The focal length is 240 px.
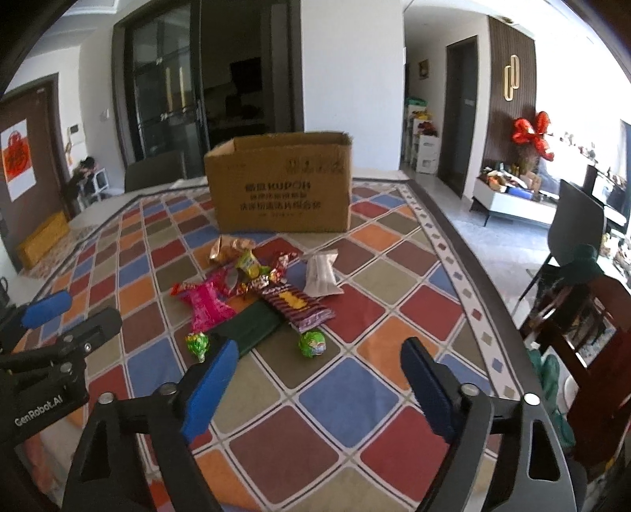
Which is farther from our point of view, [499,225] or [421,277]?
[499,225]

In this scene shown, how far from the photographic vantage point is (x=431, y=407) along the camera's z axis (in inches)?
2.80

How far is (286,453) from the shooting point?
0.151 metres

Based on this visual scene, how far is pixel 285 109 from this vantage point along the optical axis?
1354mm

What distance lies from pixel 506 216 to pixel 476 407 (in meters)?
2.576

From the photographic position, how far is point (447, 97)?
235.4 cm

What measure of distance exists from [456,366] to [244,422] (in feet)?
0.687

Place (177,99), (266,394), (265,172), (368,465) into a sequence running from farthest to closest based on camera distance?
(177,99)
(265,172)
(266,394)
(368,465)

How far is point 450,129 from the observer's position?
2633mm

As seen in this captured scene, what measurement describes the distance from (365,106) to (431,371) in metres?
1.511

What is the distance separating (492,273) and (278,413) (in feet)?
5.901

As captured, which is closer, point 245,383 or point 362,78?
point 245,383

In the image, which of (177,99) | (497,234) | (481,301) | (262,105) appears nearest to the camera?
(481,301)

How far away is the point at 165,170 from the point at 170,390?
3.613ft

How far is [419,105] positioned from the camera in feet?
9.912

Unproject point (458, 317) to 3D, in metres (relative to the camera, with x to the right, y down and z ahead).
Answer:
(0.167, 0.056, 0.255)

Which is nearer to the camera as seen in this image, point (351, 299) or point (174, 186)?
point (351, 299)

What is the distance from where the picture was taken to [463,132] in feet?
7.852

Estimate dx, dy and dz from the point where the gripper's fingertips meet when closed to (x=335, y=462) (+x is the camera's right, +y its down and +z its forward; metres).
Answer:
(0.012, 0.111, 0.015)

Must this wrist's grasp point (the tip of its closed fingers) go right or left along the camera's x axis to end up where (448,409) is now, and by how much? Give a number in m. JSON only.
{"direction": "right", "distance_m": 0.040}

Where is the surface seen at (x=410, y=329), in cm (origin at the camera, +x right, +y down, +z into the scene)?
(10.0, 6.4, 24.8)

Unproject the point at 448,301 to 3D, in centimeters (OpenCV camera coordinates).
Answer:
(16.3, 3.9, 27.6)

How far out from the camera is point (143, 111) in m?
1.236

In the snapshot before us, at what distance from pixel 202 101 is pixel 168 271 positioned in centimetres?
158.8

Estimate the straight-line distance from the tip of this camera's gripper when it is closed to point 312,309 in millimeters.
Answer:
120

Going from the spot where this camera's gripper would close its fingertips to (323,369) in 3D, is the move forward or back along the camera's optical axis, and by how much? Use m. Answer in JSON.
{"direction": "forward", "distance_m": 0.087}

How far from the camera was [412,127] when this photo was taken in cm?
308.3
